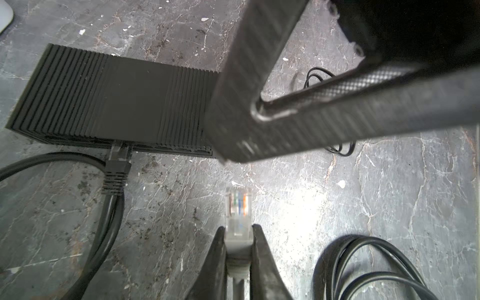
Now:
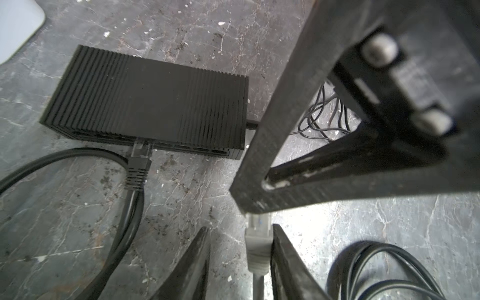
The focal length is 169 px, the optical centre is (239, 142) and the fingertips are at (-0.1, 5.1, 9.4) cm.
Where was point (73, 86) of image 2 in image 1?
[43, 88]
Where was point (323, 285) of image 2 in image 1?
[308, 280]
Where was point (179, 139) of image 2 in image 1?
[159, 140]
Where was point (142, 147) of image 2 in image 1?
[120, 150]
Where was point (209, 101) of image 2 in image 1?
[190, 100]
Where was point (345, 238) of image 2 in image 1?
[331, 233]
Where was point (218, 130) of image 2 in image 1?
[201, 130]
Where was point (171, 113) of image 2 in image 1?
[150, 113]
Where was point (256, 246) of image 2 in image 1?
[236, 249]
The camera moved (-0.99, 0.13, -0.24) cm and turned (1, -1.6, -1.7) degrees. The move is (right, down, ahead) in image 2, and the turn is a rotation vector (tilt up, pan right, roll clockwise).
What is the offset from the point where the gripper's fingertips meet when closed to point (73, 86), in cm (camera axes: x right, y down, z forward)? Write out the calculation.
Same point in image 1: (43, 88)
Lens distortion: small
Without the rotation = (43, 88) rotated by (-1, 1.6, 1.7) degrees = (56, 87)
Disparity in x = 56 − 73 = -17 px
Pixels from centre = 56 − 239 = -183 px
Depth = (focal length × move right − pixels from centre × move ahead) / disparity = (169 × (-0.99) − (-183) × (-0.24)) / (-17) = (-167.31 − 43.92) / (-17) = -211.23 / (-17) = 12.4 cm
Right of the camera ≈ -12.3 cm
Down from the camera ≈ -3.8 cm
Offset = (right, down, depth) − fingertips = (-12.3, -3.8, 12.4) − (-0.1, 5.1, 9.4) = (-12.2, -8.9, 3.0) cm
Between the fingers? no
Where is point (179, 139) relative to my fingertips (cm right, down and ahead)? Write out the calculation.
Same point in image 1: (159, 140)
Lens distortion: small
Without the rotation = (159, 140) rotated by (-1, 1.6, 1.7) degrees = (165, 141)
Disparity in x = 165 − 179 = -14 px
Pixels from centre = 165 − 239 = -74 px
Depth = (focal length × move right − pixels from centre × move ahead) / disparity = (169 × (-0.99) − (-74) × (-0.24)) / (-14) = (-167.31 − 17.76) / (-14) = -185.07 / (-14) = 13.2 cm
Right of the camera = (x − centre x) × depth / focal length = (179 − 239) × 13.2 / 169 = -4.7 cm
Down from the camera = (y − centre y) × depth / focal length = (139 − 142) × 13.2 / 169 = -0.2 cm
Offset = (right, down, depth) − fingertips = (-4.7, -0.2, 13.2) − (-0.1, 5.1, 9.4) = (-4.6, -5.3, 3.8) cm
Between the fingers? no
